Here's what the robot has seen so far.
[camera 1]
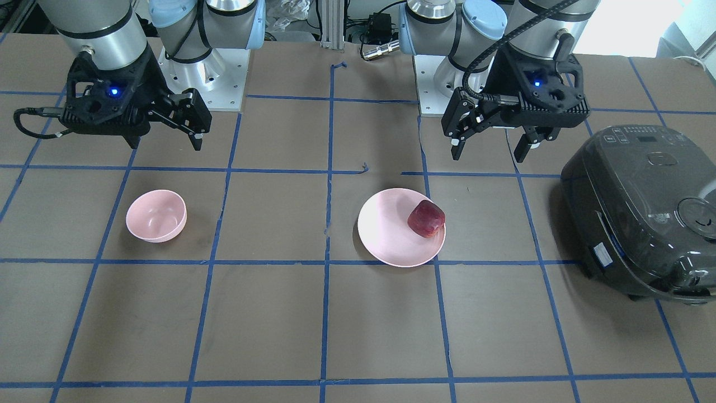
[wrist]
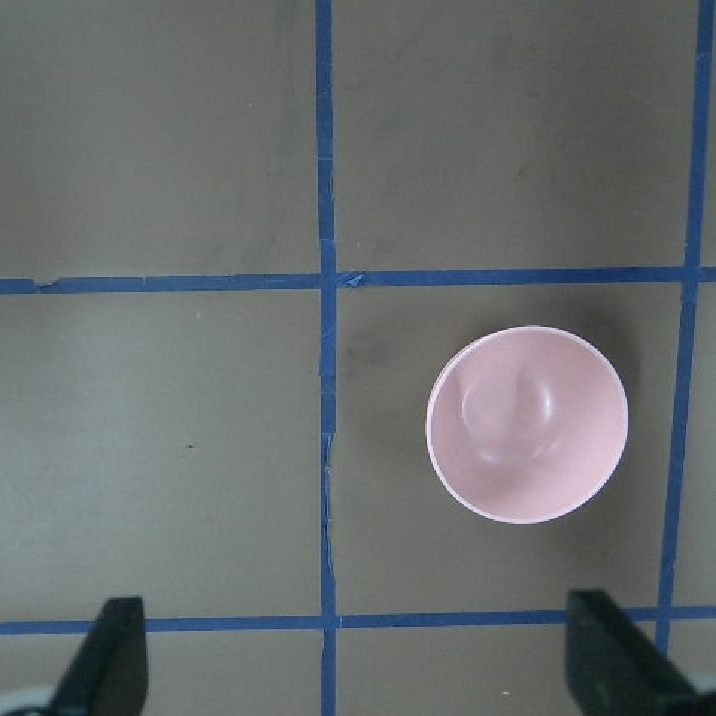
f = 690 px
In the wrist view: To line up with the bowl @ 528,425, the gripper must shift right.
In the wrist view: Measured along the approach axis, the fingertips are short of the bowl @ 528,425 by 299 millimetres.
